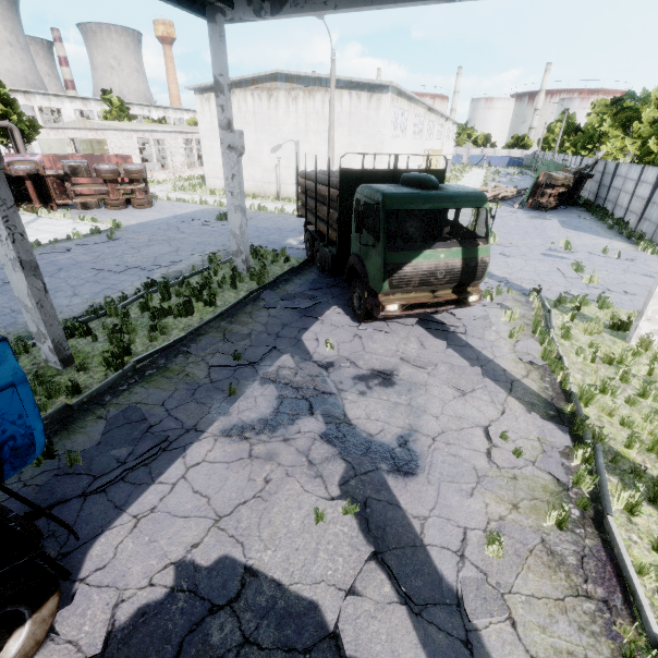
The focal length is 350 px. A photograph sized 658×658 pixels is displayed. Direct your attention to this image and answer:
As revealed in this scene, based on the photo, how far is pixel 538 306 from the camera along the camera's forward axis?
11279mm

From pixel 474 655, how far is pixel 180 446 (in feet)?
16.0

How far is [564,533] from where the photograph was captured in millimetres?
4812

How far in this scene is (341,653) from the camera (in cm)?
367

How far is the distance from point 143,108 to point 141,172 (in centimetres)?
6327

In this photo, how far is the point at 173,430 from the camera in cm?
630

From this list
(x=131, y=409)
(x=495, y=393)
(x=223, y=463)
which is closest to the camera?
(x=223, y=463)

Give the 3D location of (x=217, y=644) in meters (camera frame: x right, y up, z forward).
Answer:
(-1.16, -3.29, 3.72)

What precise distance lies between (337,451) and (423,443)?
60.3 inches

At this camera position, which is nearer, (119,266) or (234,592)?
(234,592)

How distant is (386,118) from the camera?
936 inches

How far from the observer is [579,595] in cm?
416

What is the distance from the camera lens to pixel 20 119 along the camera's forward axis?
39.1 metres

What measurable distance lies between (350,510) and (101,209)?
2685cm

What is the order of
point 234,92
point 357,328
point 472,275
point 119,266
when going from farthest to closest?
point 234,92, point 119,266, point 357,328, point 472,275

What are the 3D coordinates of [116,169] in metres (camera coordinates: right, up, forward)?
(-13.85, 10.41, 22.64)

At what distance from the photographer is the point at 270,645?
371 cm

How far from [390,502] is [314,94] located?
91.4 feet

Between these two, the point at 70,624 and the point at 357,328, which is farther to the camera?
the point at 357,328

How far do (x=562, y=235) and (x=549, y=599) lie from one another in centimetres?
2173

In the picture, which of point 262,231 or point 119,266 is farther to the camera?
point 262,231

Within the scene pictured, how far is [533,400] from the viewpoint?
725cm

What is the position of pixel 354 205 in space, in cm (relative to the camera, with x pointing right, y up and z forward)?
(68, 327, 912)
